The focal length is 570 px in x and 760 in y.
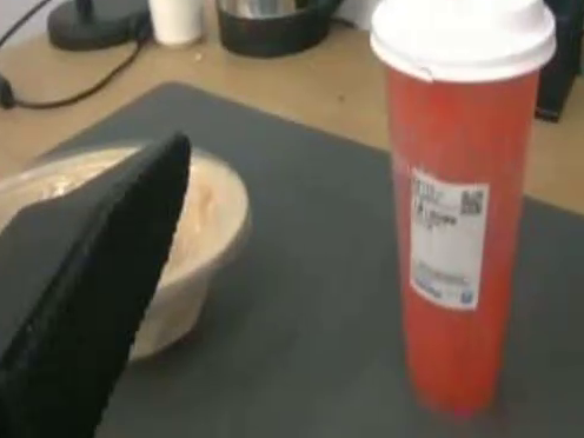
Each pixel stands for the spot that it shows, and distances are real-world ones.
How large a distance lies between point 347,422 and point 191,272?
11.2cm

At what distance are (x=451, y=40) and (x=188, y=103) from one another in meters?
0.48

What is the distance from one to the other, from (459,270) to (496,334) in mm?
50

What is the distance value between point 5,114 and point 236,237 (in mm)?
450

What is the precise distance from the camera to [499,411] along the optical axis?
334mm

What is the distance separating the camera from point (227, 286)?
0.45m

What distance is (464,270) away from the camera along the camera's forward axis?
28.6 centimetres

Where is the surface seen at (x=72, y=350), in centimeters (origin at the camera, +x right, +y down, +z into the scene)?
(-2.9, 1.3, 8.5)

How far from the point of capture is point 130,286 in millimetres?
100

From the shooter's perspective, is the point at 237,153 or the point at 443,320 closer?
the point at 443,320

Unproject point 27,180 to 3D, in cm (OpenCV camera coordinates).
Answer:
(-18.7, -2.2, 44.4)

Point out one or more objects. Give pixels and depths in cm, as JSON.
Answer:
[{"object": "cup", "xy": [459, 199], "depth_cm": 26.6}]

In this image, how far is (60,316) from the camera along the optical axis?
0.08 metres

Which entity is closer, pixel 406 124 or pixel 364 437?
pixel 406 124

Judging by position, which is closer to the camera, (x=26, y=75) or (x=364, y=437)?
(x=364, y=437)

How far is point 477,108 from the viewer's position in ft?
0.79

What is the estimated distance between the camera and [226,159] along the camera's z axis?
0.58 meters

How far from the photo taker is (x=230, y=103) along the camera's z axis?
0.67 m
